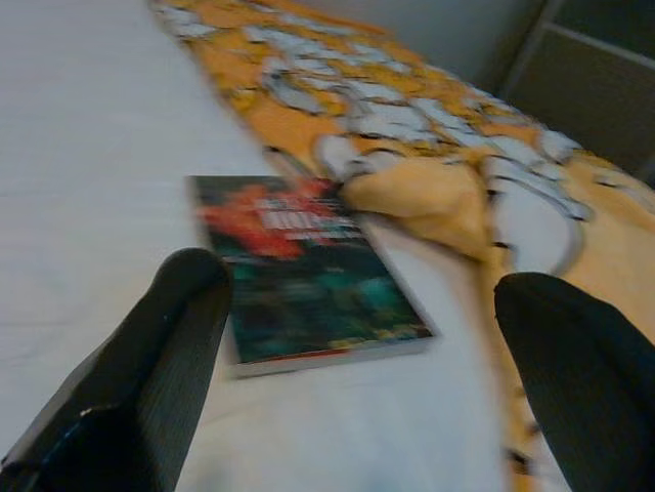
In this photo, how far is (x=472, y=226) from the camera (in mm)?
370

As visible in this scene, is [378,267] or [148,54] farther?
[148,54]

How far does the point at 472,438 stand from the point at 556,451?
197 millimetres

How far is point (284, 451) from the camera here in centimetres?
21.2

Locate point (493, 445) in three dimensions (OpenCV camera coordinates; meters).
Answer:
(0.100, 0.120, 0.256)

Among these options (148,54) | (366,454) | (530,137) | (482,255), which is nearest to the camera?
(366,454)

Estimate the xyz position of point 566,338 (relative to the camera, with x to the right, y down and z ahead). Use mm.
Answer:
(42, 16, 75)

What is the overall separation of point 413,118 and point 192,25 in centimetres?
42.8

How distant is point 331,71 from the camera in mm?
770

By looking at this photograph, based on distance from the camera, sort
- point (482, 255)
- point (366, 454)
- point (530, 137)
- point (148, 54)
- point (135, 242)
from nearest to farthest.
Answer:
point (366, 454) < point (135, 242) < point (482, 255) < point (148, 54) < point (530, 137)

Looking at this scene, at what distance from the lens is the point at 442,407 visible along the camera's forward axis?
26.3 centimetres

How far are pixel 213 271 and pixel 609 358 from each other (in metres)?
0.074

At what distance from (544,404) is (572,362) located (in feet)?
0.047

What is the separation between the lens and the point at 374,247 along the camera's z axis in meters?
0.354

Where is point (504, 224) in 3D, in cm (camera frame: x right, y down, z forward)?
(15.0, -2.0, 36.2)

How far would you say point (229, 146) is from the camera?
17.44 inches

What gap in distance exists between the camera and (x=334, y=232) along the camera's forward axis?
0.355 metres

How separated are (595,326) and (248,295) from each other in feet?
0.736

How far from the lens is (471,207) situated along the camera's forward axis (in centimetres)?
37.7

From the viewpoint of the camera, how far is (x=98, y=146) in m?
0.372

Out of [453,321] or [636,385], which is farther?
[453,321]

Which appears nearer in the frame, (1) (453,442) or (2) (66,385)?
(2) (66,385)

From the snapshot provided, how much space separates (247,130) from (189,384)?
17.42 inches
